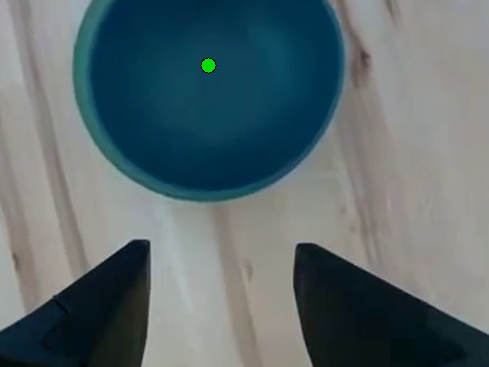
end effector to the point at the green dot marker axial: 10 inches
